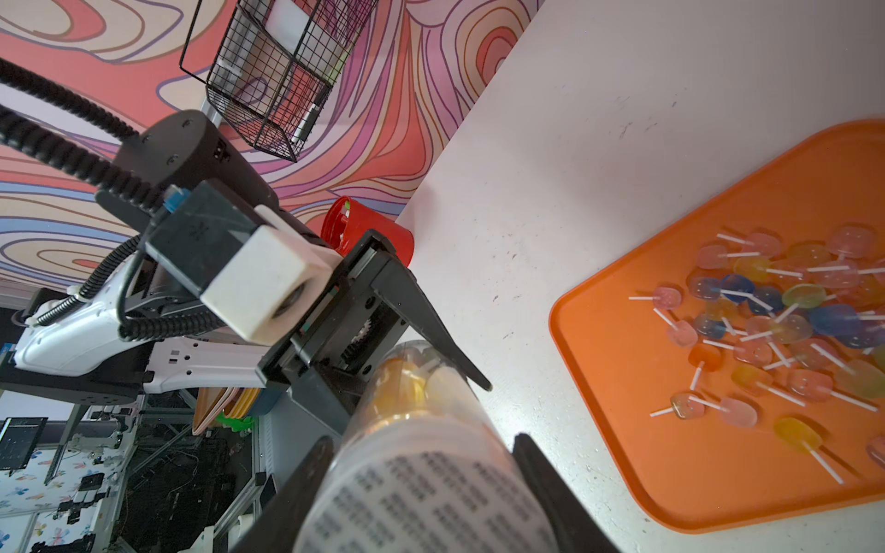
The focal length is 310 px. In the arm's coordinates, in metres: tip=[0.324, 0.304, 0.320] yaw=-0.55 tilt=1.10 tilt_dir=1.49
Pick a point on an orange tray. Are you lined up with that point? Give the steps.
Orange tray: pixel (711, 475)
Where the gripper would land if lowered straight down: (634, 446)
Gap right in the image ≈ 0.051 m
Gap up in the image ≈ -0.019 m
Image right, in the arm's axes = (cos(yaw), sin(yaw)) = (cos(-0.55), sin(-0.55)) = (0.853, -0.523)
Image up, in the arm's axes = (-sin(yaw), cos(yaw)) = (0.523, 0.853)
Move = gap right × image right + gap up × image up = 0.051 × (0.853, -0.523) + (-0.019) × (0.523, 0.853) = (0.034, -0.043) m
Target = tip + move = (0.324, 0.304) + (0.034, -0.043) = (0.358, 0.261) m
Distance to move = √(0.034² + (-0.043)²) = 0.055 m
Lined up (within 0.02 m)? 0.055 ≥ 0.02, so no
